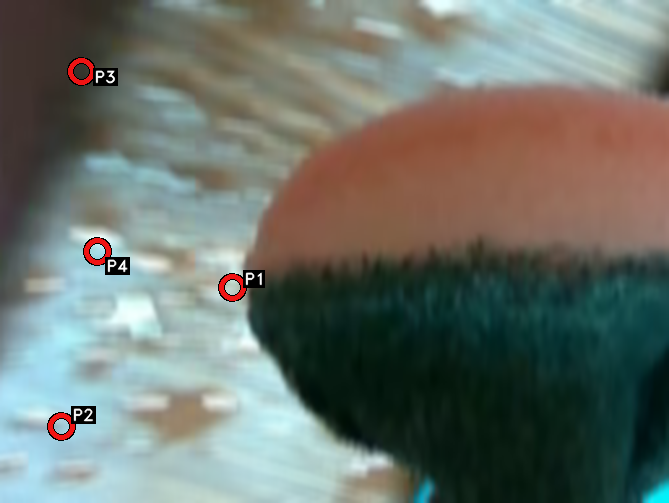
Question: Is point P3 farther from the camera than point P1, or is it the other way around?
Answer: point P1

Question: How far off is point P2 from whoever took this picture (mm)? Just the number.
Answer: 259

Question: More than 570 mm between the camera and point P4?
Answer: No.

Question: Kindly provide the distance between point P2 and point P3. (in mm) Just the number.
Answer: 104

